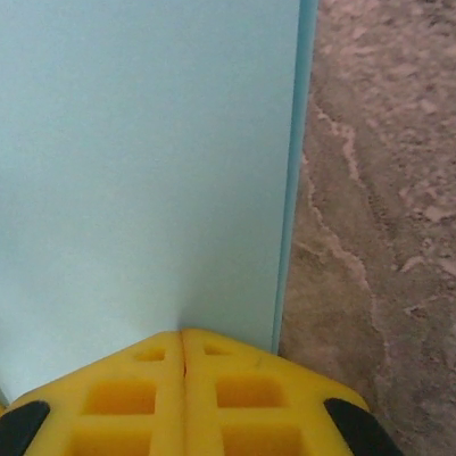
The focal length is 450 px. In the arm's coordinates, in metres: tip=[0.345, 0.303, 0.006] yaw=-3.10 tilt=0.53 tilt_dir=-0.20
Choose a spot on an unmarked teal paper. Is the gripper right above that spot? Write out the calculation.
Unmarked teal paper: at (97, 58)
Where the gripper would land: (188, 351)
Offset right in the picture ≈ -0.017 m
Offset up in the picture ≈ 0.060 m
Picture right, in the arm's axes = (cos(yaw), sin(yaw)) = (cos(-3.10), sin(-3.10)) = (-0.999, -0.042)
Picture up, in the arm's axes = (-sin(yaw), cos(yaw)) = (0.042, -0.999)
Move = offset right · picture right + offset up · picture up = -0.017 · (-0.999, -0.042) + 0.060 · (0.042, -0.999) = (0.020, -0.059) m
Goal = tip + move = (0.345, 0.303) + (0.020, -0.059) = (0.365, 0.244) m
Length of the move = √(0.020² + (-0.059)²) = 0.062 m
Lined up (within 0.02 m)? 0.062 ≥ 0.02, so no
